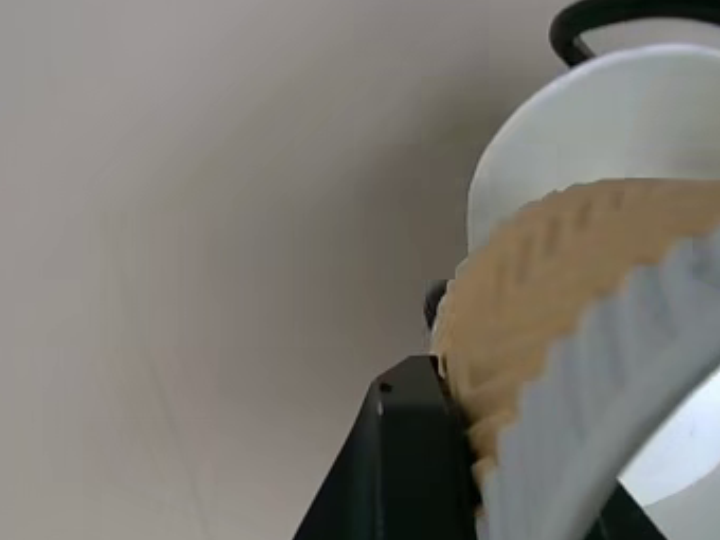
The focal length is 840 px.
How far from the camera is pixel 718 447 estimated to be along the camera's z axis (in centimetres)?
15.6

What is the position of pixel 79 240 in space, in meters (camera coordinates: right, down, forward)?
(-0.135, -0.014, 0.403)

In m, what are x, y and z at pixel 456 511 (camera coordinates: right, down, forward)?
(0.008, 0.019, 0.065)

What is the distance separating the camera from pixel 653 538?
2.68 inches

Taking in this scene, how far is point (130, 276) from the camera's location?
0.385m

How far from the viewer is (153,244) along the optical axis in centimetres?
37.8

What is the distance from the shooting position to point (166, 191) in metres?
0.376

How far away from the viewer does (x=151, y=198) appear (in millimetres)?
380

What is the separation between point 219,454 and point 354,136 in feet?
0.479

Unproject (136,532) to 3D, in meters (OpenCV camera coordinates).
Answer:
(-0.103, 0.121, 0.377)

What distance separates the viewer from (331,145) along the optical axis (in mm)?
331

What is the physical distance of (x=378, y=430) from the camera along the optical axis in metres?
0.072

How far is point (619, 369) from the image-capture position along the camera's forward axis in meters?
0.071
